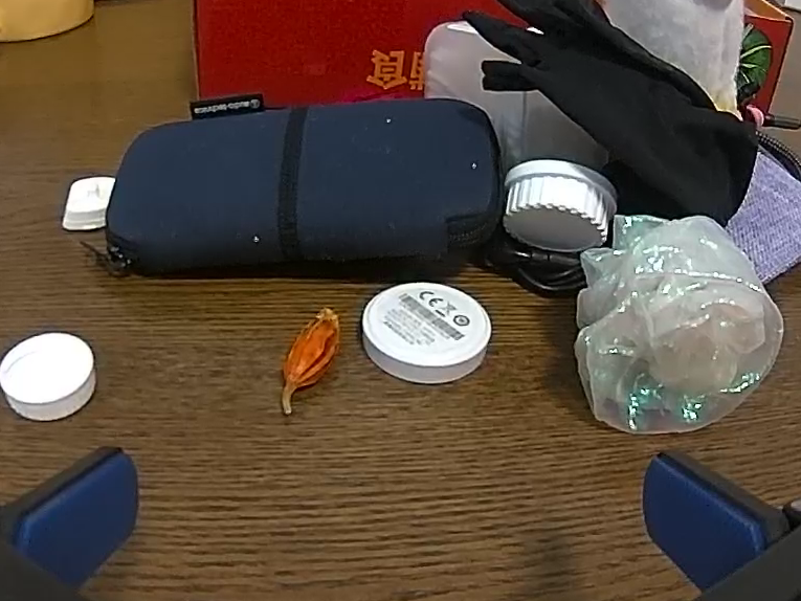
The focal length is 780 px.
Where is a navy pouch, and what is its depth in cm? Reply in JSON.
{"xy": [304, 182], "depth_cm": 25.9}
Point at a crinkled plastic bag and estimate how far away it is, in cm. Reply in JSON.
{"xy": [675, 329], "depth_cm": 19.9}
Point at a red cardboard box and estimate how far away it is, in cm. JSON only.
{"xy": [288, 41], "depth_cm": 36.6}
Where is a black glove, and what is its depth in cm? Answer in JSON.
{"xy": [623, 93], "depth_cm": 25.1}
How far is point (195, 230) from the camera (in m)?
0.256
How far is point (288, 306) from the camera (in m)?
0.262
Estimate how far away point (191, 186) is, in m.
0.263
